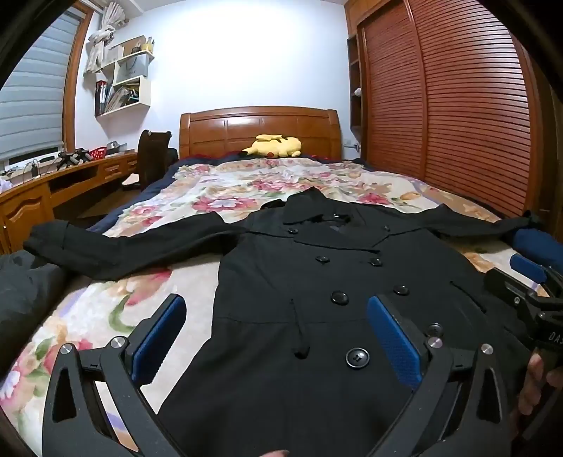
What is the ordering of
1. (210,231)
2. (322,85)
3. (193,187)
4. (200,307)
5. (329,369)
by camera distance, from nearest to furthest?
(329,369) < (200,307) < (210,231) < (193,187) < (322,85)

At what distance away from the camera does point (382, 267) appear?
327mm

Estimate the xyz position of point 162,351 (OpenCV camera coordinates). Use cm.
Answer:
(-5.3, 5.4, 8.1)

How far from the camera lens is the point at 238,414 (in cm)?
12.9

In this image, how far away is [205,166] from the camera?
1.472 meters

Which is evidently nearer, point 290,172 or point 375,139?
point 290,172

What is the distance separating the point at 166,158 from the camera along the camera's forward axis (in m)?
1.423

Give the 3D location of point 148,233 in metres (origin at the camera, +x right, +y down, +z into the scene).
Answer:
(-0.259, -0.005, 0.385)

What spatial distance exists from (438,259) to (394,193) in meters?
0.529

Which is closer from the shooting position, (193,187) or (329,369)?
(329,369)

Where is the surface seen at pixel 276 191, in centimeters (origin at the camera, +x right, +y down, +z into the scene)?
(0.1, -18.2, 86.4)

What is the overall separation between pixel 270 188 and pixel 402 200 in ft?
1.776

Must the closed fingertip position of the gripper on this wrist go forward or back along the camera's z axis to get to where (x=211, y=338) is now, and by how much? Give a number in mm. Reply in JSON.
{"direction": "forward", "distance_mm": 70}

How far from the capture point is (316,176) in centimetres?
114.5

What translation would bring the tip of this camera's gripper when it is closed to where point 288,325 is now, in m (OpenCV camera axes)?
(0.014, 0.064, 0.097)

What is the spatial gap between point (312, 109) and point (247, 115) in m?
0.599

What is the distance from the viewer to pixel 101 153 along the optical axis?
1.234 metres

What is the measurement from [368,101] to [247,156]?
1.098 meters

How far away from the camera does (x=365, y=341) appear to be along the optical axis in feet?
0.650

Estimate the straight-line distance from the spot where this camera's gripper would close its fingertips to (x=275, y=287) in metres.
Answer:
0.166

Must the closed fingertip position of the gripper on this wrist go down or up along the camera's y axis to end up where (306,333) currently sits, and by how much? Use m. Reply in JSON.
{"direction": "down", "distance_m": 0.070}

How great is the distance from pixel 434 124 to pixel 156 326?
4.584ft

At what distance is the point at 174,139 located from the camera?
5.553 feet

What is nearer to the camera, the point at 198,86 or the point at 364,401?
the point at 364,401

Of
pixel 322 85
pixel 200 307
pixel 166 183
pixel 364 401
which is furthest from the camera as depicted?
pixel 322 85

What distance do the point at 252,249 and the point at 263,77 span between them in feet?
6.328

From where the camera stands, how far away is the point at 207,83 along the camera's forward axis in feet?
5.096
